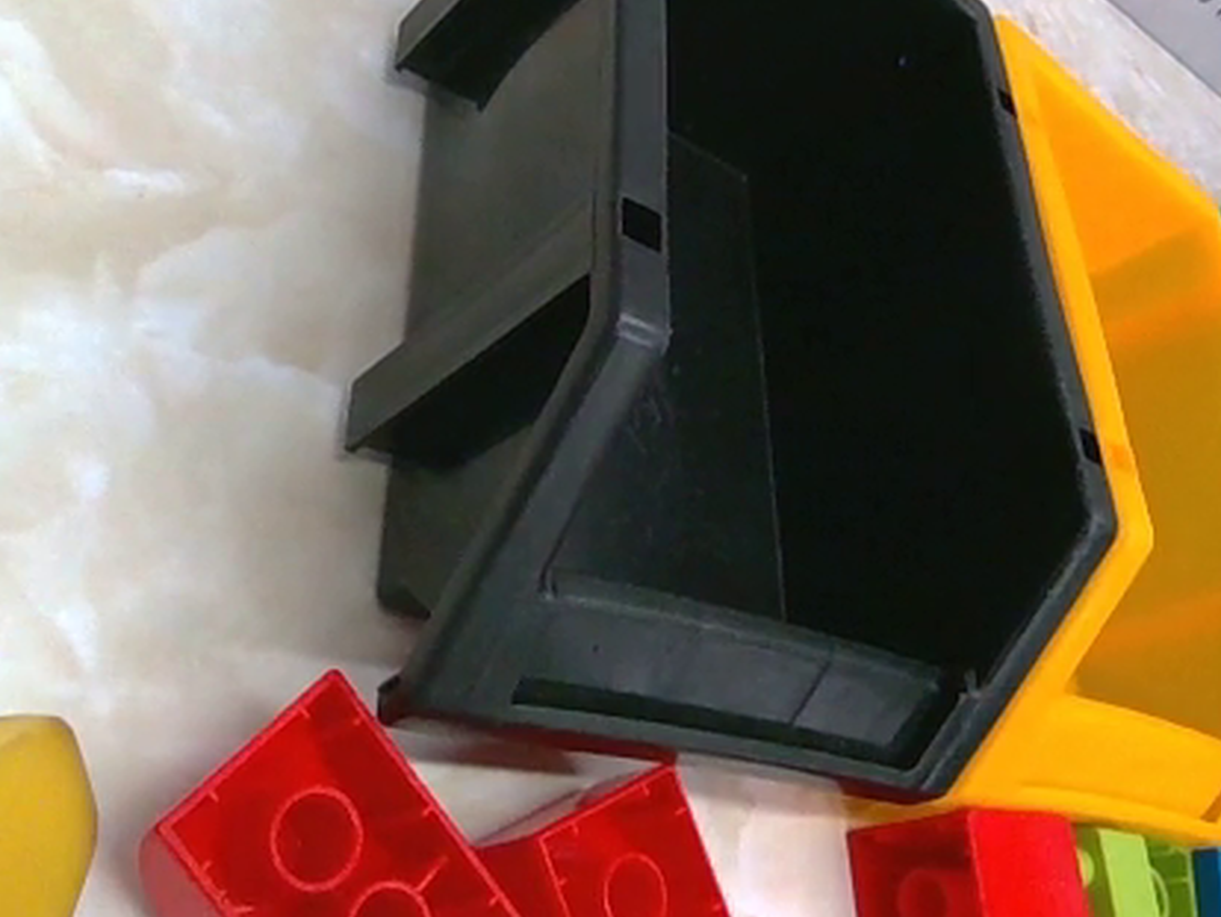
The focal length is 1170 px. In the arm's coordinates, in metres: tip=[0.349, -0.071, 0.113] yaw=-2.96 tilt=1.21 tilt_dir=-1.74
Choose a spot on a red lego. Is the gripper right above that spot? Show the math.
Red lego: pixel (606, 874)
Going straight down, the gripper lands at: (223, 915)
Offset right in the image ≈ 0.057 m
Offset up in the image ≈ 0.013 m
Image right, in the arm's axes = (cos(yaw), sin(yaw)) = (cos(-2.96), sin(-2.96)) = (-0.984, -0.181)
Image up, in the arm's axes = (-sin(yaw), cos(yaw)) = (0.181, -0.984)
Move = offset right × image right + offset up × image up = 0.057 × (-0.984, -0.181) + 0.013 × (0.181, -0.984) = (-0.054, -0.023) m
Goal = tip + move = (0.349, -0.071) + (-0.054, -0.023) = (0.295, -0.094) m
Distance to move = √((-0.054)² + (-0.023)²) = 0.059 m
Lined up (within 0.02 m)? 0.059 ≥ 0.02, so no
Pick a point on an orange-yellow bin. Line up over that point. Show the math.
Orange-yellow bin: pixel (1216, 632)
Going straight down, the gripper lands at: (223, 915)
Offset right in the image ≈ 0.240 m
Offset up in the image ≈ 0.094 m
Image right, in the arm's axes = (cos(yaw), sin(yaw)) = (cos(-2.96), sin(-2.96)) = (-0.984, -0.181)
Image up, in the arm's axes = (-sin(yaw), cos(yaw)) = (0.181, -0.984)
Move = offset right × image right + offset up × image up = 0.240 × (-0.984, -0.181) + 0.094 × (0.181, -0.984) = (-0.219, -0.136) m
Goal = tip + move = (0.349, -0.071) + (-0.219, -0.136) = (0.130, -0.207) m
Distance to move = √((-0.219)² + (-0.136)²) = 0.258 m
Already lined up (within 0.02 m)? 0.258 ≥ 0.02, so no
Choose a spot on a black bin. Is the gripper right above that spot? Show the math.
Black bin: pixel (724, 408)
Going straight down, the gripper lands at: (223, 915)
Offset right in the image ≈ 0.101 m
Offset up in the image ≈ 0.125 m
Image right, in the arm's axes = (cos(yaw), sin(yaw)) = (cos(-2.96), sin(-2.96)) = (-0.984, -0.181)
Image up, in the arm's axes = (-sin(yaw), cos(yaw)) = (0.181, -0.984)
Move = offset right × image right + offset up × image up = 0.101 × (-0.984, -0.181) + 0.125 × (0.181, -0.984) = (-0.077, -0.141) m
Goal = tip + move = (0.349, -0.071) + (-0.077, -0.141) = (0.272, -0.212) m
Distance to move = √((-0.077)² + (-0.141)²) = 0.161 m
Lined up (within 0.02 m)? 0.161 ≥ 0.02, so no
